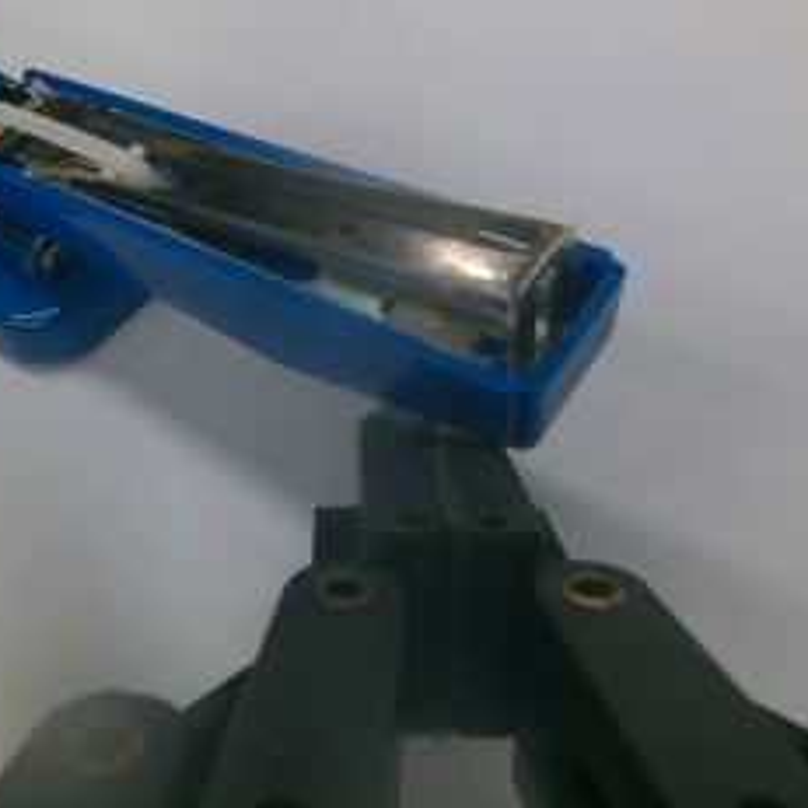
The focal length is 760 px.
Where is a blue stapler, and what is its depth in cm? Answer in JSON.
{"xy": [36, 201], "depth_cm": 11.9}
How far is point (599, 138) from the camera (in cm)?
16.8
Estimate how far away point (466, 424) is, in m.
0.082
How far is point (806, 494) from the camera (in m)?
0.119
